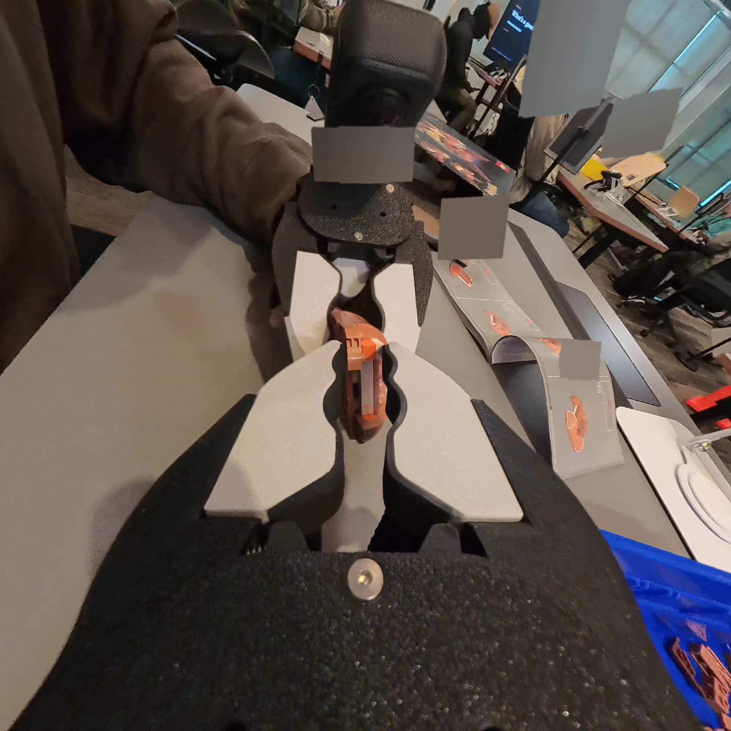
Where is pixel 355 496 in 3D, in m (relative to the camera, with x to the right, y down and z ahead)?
(-0.007, 0.088, 0.206)

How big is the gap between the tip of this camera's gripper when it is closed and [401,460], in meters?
0.077

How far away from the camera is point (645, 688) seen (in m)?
0.043

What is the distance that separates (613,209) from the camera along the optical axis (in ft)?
6.930

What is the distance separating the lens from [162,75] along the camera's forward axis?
10.06 inches

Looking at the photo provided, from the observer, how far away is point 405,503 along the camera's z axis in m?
0.072

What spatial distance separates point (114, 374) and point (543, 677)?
9.33 inches

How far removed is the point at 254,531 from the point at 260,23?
85.35 inches

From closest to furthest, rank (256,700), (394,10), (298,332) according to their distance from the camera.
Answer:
1. (256,700)
2. (394,10)
3. (298,332)

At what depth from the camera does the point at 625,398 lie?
0.426 m

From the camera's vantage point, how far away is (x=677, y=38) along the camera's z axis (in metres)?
4.418

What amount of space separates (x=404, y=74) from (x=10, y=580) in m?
0.261

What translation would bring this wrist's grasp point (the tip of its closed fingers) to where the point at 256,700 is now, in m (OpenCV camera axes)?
(-0.013, 0.050, -0.106)

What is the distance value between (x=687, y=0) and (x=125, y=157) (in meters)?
7.697

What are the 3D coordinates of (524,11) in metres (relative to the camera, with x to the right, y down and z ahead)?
(1.849, -4.111, 3.559)

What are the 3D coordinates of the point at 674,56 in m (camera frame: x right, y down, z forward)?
(4.563, -4.563, 4.535)

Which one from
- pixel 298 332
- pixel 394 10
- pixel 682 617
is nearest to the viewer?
pixel 394 10

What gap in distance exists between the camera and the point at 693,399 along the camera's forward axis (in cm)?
261.8

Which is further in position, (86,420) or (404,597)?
(86,420)

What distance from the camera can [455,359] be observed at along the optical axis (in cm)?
33.0

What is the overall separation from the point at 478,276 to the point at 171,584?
0.482 m

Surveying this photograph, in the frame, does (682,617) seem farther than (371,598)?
Yes

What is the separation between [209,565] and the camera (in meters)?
0.054

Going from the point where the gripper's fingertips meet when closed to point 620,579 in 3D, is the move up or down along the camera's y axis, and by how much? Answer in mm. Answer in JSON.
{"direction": "down", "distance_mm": 46}

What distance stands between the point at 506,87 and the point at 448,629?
3090mm

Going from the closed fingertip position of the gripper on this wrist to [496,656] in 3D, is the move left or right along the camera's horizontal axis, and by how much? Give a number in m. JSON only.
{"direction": "right", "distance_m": 0.019}
